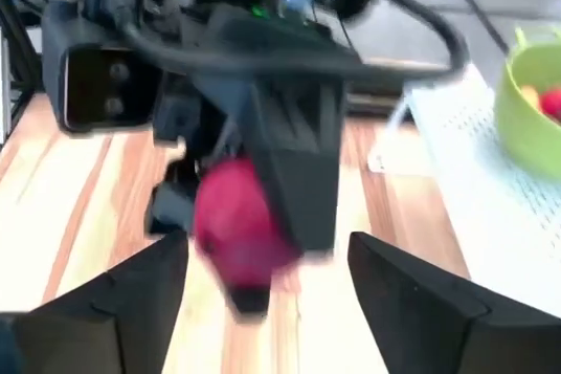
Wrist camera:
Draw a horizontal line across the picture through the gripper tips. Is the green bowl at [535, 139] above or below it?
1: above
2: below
1

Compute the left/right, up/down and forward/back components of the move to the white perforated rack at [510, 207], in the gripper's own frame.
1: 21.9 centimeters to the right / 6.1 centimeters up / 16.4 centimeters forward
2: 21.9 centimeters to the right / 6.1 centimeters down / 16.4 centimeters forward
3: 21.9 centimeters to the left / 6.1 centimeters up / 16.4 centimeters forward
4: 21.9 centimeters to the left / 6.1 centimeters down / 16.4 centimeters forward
2

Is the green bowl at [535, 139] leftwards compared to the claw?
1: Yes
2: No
2

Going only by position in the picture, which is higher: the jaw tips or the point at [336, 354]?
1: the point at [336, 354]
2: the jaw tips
2

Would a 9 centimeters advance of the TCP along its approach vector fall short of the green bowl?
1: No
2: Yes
2

